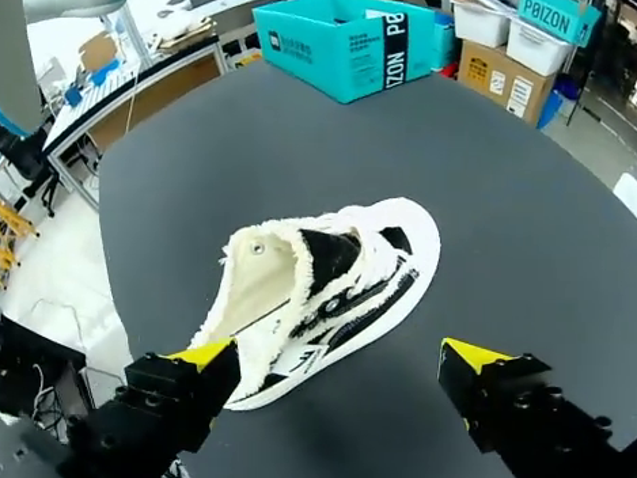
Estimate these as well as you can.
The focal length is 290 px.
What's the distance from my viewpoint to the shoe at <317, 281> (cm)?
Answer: The shoe at <317, 281> sits about 16.7 cm away.
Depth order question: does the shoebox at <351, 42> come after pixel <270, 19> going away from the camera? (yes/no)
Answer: No.
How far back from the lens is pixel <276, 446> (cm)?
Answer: I'd estimate 19.9 cm.
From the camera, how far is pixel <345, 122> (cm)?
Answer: Looks like 41.6 cm.
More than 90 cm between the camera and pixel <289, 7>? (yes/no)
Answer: No.
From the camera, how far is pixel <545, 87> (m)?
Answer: I'd say 1.002 m.
